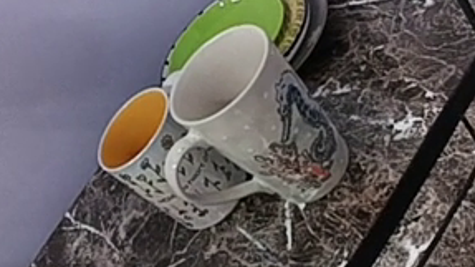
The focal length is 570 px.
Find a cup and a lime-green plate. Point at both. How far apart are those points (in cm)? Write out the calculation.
Cup: pixel (295, 146), depth ≈ 42.6 cm
Lime-green plate: pixel (255, 5), depth ≈ 62.7 cm
Difference across the image ≈ 16.9 cm
Depth difference = 62.7 - 42.6 = 20.1 cm
Distance = √(difference across the image² + depth difference²) = √(16.9² + 20.1²) = 26.3 cm
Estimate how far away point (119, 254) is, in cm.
60.4
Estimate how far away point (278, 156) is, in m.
0.427
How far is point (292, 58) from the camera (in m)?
0.575
